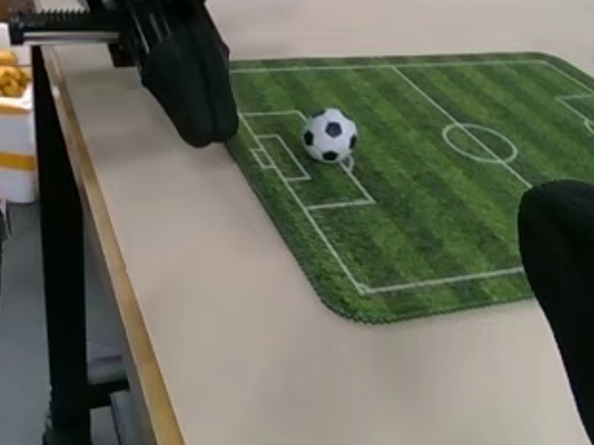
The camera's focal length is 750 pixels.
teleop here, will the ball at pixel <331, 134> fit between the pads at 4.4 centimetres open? yes
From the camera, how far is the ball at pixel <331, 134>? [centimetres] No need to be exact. Roughly 30 centimetres.
